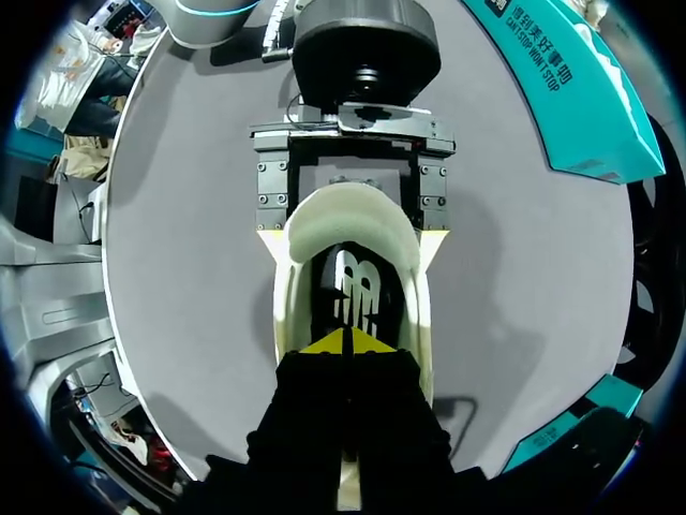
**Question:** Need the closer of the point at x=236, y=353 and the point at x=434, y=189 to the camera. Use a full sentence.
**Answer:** Comparing the point at x=236, y=353 with the point at x=434, y=189, the nearer to the camera is the point at x=434, y=189.

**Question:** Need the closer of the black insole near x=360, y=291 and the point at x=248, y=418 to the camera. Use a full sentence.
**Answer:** Comparing the black insole near x=360, y=291 with the point at x=248, y=418, the nearer to the camera is the black insole near x=360, y=291.

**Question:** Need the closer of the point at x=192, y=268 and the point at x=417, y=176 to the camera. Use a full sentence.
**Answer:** Comparing the point at x=192, y=268 with the point at x=417, y=176, the nearer to the camera is the point at x=417, y=176.

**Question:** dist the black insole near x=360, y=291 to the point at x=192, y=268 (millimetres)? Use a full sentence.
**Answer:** The black insole near x=360, y=291 and the point at x=192, y=268 are 171 millimeters apart.

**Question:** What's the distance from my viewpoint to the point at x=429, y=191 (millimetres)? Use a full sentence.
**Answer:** From where the picture was taken, the point at x=429, y=191 is about 140 millimeters away.

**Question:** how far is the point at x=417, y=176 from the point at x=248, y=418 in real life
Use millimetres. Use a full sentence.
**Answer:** Measured in 3D, the distance from the point at x=248, y=418 to the point at x=417, y=176 is 296 millimeters.

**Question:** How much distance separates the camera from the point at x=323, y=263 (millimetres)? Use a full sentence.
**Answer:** The distance from the camera to the point at x=323, y=263 comes out to 141 millimeters.

